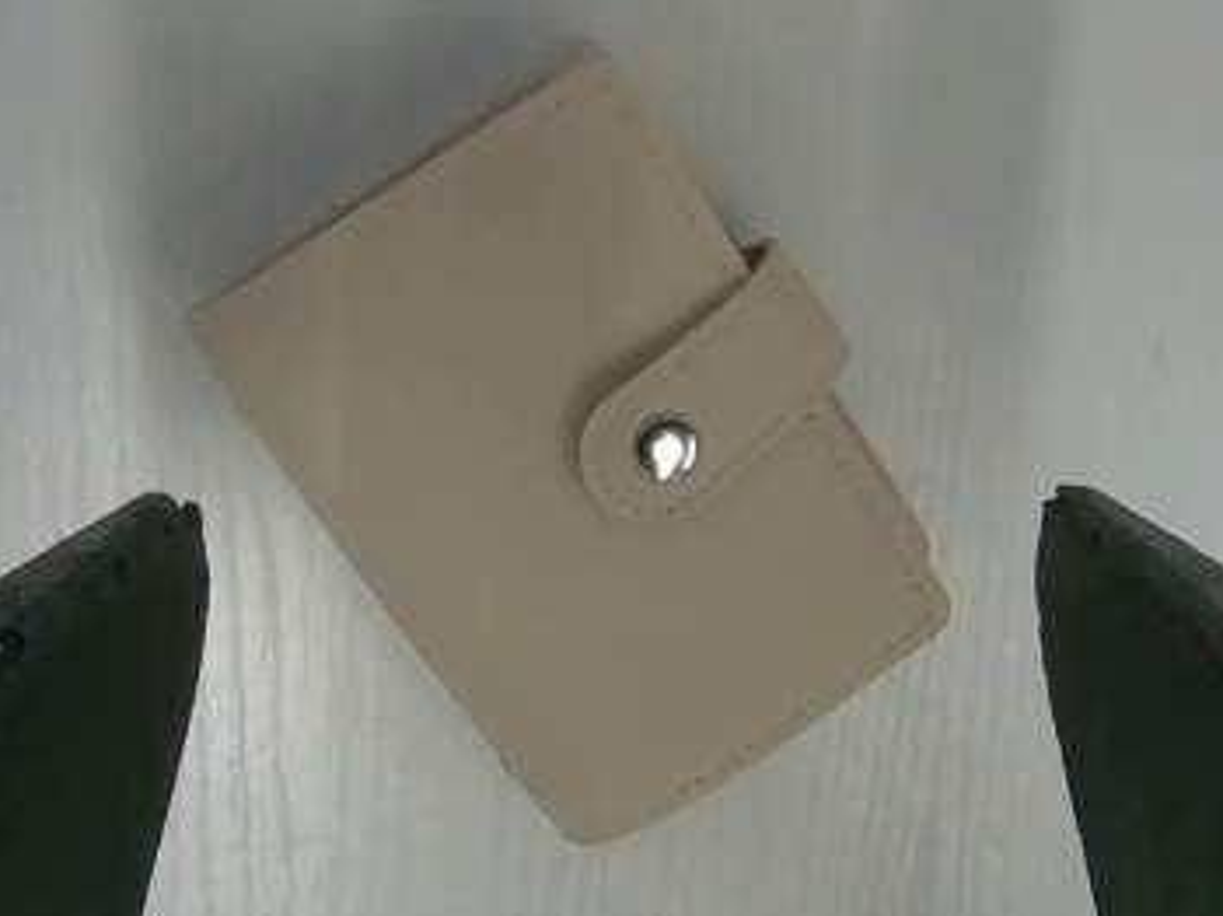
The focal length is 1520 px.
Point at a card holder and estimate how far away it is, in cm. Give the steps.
Position in the image: (522, 368)
Edge pixels: (406, 172), (788, 737)
Size in pixels = √((788 - 406)² + (737 - 172)²) = 682 px
True size ≈ 10.5 cm
Depth = focal length · true size / size in pixels = 1520 · 10.5 / 682 = 23.4 cm
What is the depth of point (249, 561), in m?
0.240
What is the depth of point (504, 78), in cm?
23.4
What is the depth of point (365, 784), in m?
0.249
